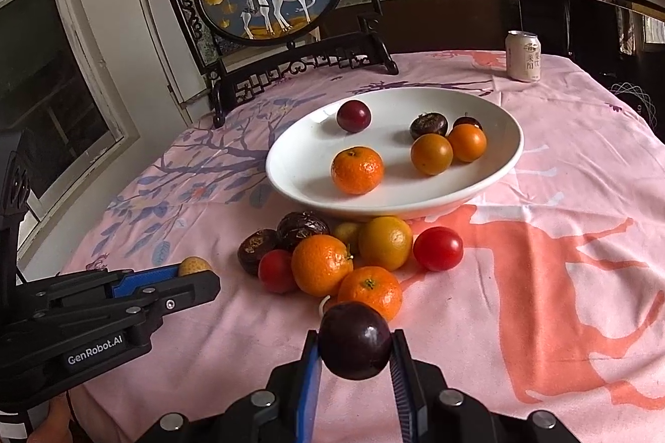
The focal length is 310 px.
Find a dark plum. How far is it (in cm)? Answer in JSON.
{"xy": [355, 340], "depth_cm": 10.5}
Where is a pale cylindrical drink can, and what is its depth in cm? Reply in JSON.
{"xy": [523, 47], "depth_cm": 37.0}
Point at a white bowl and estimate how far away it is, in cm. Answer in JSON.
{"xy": [299, 161], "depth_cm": 32.0}
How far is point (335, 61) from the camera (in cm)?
57.2
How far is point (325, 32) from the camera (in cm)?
110.1
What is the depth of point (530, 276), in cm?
18.2
